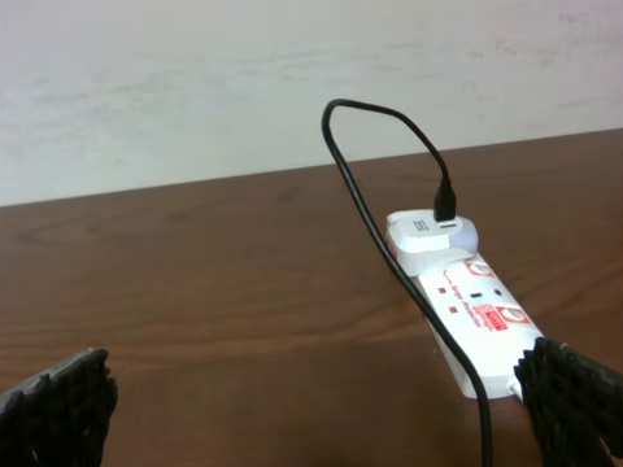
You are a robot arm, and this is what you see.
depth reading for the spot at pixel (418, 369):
30 centimeters
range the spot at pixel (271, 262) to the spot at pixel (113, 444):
21 centimeters
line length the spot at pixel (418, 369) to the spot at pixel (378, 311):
6 centimeters
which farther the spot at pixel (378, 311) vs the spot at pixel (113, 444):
The spot at pixel (378, 311)
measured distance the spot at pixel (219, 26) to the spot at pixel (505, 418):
51 centimeters
